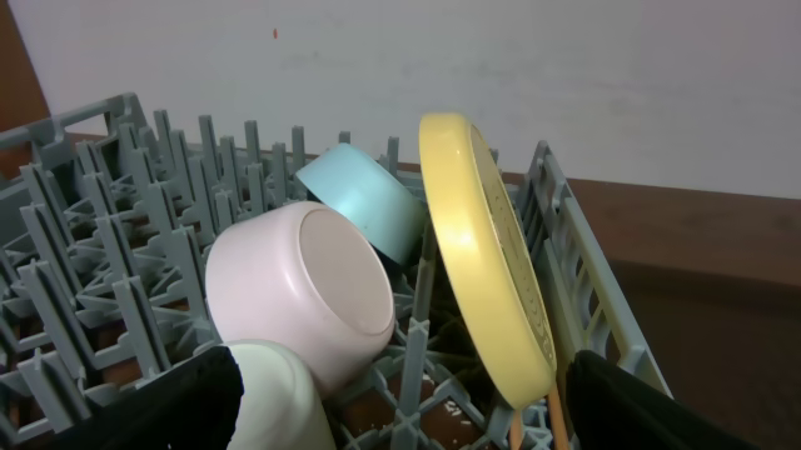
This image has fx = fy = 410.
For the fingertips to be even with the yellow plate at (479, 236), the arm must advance 3.3 inches.
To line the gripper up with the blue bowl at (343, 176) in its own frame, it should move 1.8 inches left and 1.1 inches down.
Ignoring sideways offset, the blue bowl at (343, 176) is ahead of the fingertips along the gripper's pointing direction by 8.5 inches.
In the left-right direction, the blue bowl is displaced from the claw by 1.8 inches left.
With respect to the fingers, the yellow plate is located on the right.
